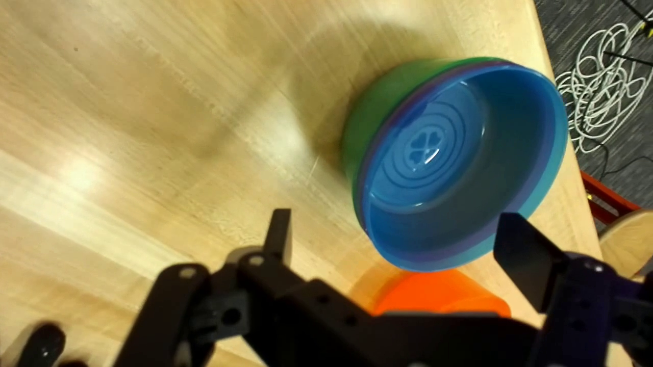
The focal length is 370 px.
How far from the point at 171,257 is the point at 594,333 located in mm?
217

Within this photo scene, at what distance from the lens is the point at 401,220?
24.2 cm

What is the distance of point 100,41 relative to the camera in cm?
16.3

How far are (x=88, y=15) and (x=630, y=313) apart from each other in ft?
0.734

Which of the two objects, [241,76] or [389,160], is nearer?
[241,76]

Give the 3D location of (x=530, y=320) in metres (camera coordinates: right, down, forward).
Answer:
(0.237, 0.159, 0.436)

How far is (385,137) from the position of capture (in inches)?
6.56

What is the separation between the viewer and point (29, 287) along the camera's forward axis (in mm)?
212

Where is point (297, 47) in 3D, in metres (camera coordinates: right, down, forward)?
(-0.015, -0.070, 0.191)

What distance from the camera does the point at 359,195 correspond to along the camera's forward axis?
179 millimetres

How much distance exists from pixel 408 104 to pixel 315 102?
0.207ft

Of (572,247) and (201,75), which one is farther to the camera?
(572,247)

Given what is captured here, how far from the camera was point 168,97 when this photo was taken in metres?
0.184

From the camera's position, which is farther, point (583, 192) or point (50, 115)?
point (583, 192)

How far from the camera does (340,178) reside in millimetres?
244

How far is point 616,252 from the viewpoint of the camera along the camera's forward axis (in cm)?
116.3

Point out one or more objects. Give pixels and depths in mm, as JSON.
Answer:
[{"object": "blue bowl", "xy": [433, 148], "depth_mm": 233}, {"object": "green bowl", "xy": [368, 114], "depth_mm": 195}]

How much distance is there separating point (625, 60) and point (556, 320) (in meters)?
2.149
